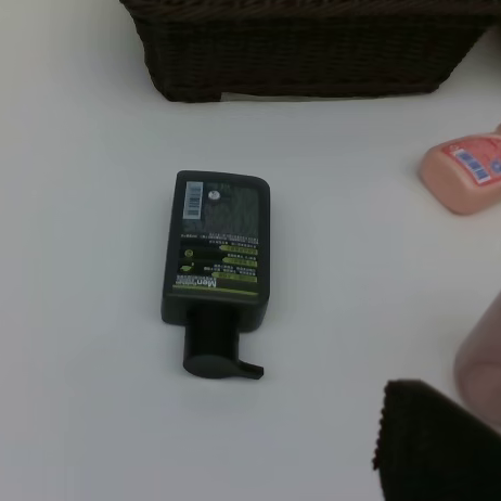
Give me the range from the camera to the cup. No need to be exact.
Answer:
~14 inches
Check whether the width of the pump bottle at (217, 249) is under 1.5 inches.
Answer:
No
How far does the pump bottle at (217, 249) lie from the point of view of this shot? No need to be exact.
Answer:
~16 inches
